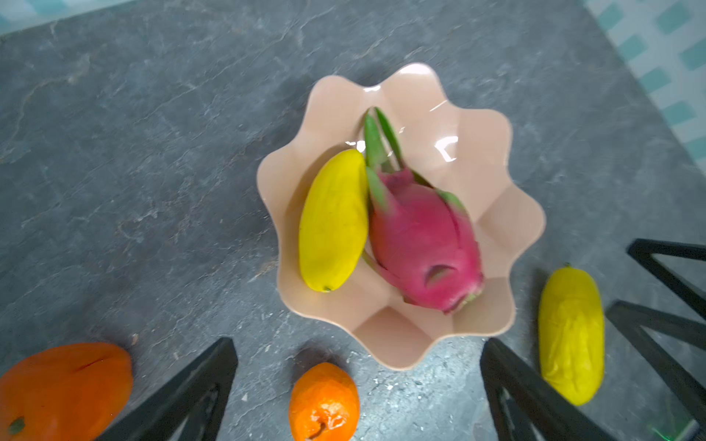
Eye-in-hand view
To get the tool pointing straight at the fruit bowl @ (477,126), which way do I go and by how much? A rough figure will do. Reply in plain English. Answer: Move the gripper 129 mm right and 48 mm up.
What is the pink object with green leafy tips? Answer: A dragon fruit.
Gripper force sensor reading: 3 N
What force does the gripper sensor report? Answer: The gripper force sensor reports 3 N.
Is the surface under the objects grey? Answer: Yes, it's grey.
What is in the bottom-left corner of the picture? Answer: It is an orange-red, rounded object with a bit of green, partly cut off by the edge.
